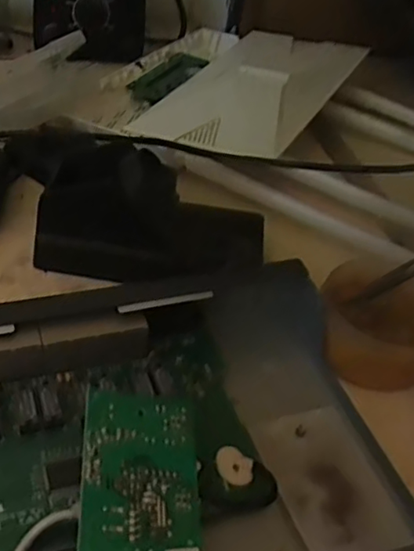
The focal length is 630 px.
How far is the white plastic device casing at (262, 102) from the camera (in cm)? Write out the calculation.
Endpoints: (126, 128), (367, 50)
Actual size ≈ 21.7 cm
Apparent size = √((367 - 126)² + (128 - 50)²) = 253 px
Distance = focal length × actual size / apparent size = 630 × 21.7 / 253 = 54.0 cm
